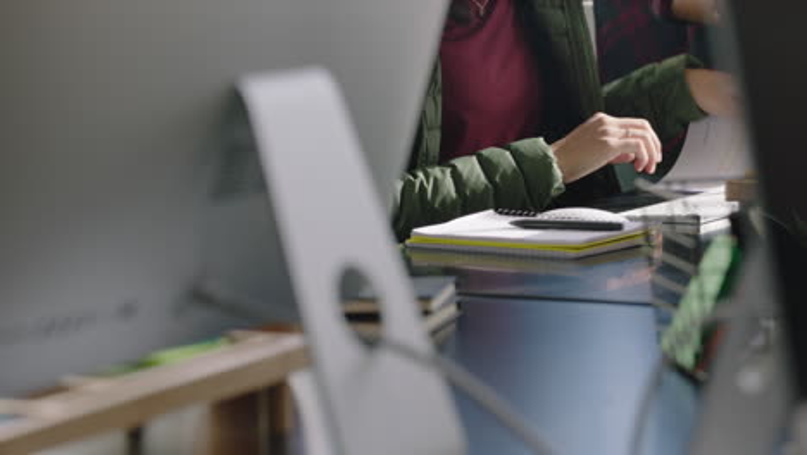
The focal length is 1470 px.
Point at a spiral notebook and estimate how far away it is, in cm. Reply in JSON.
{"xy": [523, 240], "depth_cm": 155.1}
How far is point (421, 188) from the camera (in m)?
2.050
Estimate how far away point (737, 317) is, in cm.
93.8
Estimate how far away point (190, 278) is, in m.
1.002
